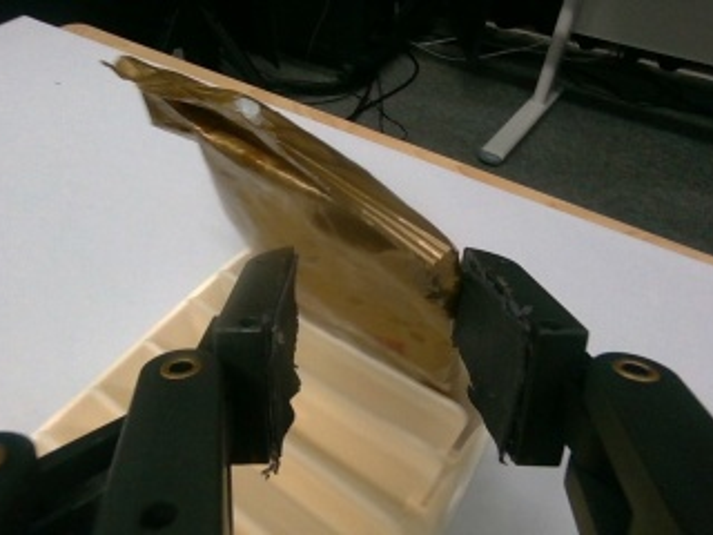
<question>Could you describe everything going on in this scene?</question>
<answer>A shiny gold-brown foil pouch stands tilted at a cream-coloured plastic container with ridges inside, on a white tabletop. Two dark gripper fingers with worn, ragged pads reach in from the bottom of the view. Beyond the table's wooden edge there are dark cables and a light metal stand leg on a grey floor.</answer>
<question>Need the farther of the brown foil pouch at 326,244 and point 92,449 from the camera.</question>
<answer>the brown foil pouch at 326,244</answer>
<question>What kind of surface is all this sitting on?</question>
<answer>A white tabletop with a wooden edge</answer>
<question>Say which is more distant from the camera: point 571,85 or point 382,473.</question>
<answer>point 571,85</answer>
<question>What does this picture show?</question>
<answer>It shows a robot gripper's dark fingers near a shiny gold-brown foil pouch and a cream plastic container on a white table.</answer>
